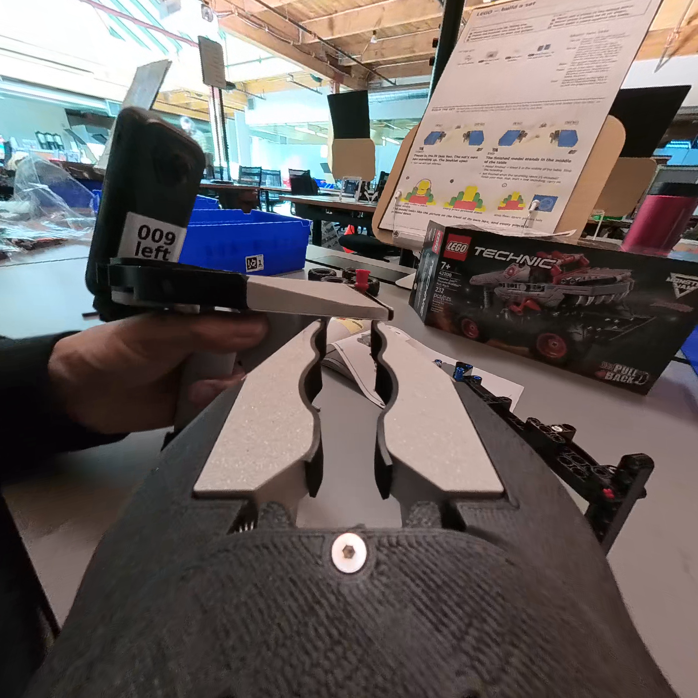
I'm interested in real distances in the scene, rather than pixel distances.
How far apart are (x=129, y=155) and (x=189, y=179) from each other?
0.03 m

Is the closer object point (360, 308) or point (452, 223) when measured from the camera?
point (360, 308)

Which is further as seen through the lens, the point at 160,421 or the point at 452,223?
the point at 452,223

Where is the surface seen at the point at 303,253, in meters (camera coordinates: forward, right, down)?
(0.649, -0.100, -0.211)

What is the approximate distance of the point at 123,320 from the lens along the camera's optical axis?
0.507ft

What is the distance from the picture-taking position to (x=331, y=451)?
22.2cm

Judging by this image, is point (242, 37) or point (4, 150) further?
point (242, 37)

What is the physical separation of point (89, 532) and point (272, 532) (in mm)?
182

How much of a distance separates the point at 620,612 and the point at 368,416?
0.21 m

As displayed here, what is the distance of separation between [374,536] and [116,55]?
6.76 metres

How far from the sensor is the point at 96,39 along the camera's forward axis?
13.059 ft

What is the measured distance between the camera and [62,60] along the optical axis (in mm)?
3855

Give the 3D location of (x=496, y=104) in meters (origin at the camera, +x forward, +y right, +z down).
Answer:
(0.484, 0.244, -0.404)

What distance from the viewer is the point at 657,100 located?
1062mm

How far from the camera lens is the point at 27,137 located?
3804 millimetres

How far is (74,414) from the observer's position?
16.4cm

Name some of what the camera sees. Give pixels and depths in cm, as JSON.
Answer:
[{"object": "bench", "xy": [649, 529], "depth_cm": 18.8}, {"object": "box", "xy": [548, 298], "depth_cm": 34.3}, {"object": "chassis", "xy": [559, 442], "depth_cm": 15.5}]

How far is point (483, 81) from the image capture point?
19.76 inches
